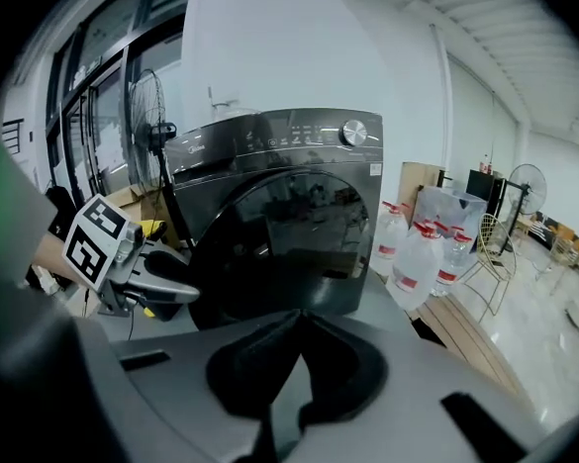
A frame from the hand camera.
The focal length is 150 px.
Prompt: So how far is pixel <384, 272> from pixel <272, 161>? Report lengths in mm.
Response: 1111

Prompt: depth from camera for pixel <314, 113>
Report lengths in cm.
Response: 29.9

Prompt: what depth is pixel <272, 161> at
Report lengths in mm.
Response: 341

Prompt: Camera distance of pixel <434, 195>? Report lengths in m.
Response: 0.957

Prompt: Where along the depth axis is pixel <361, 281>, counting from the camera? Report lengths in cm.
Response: 58.1

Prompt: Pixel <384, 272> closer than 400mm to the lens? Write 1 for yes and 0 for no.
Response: 0

